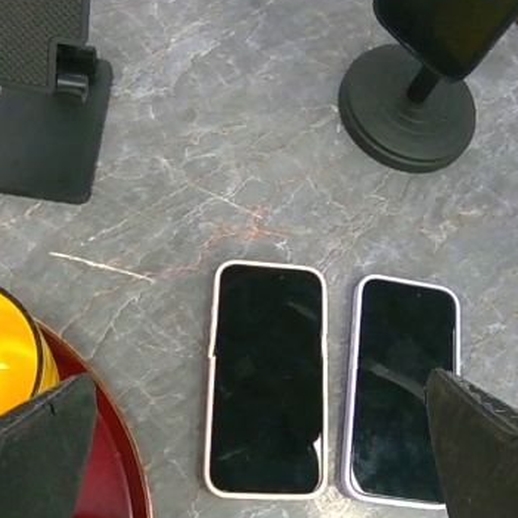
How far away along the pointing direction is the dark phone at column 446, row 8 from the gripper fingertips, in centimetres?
The dark phone at column 446, row 8 lies ahead of the gripper tips, along the gripper axis, by 26.0cm.
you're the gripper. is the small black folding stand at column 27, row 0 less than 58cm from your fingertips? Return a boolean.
True
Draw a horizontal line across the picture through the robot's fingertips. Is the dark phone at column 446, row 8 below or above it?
The dark phone at column 446, row 8 appears above the robot's fingertips in the picture.
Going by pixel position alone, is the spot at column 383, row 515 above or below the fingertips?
The spot at column 383, row 515 appears below the fingertips in the photo.
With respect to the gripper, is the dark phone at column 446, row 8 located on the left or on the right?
With respect to the fingers, the dark phone at column 446, row 8 is located on the right.
